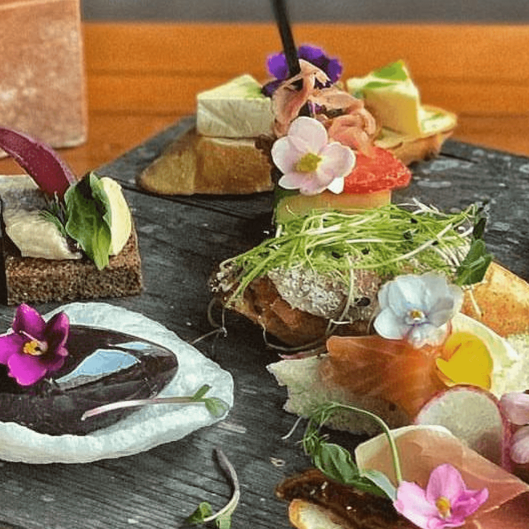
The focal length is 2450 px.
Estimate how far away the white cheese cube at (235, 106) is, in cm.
79.7
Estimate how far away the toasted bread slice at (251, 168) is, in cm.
80.1
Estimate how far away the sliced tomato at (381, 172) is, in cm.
74.6
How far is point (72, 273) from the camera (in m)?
0.737
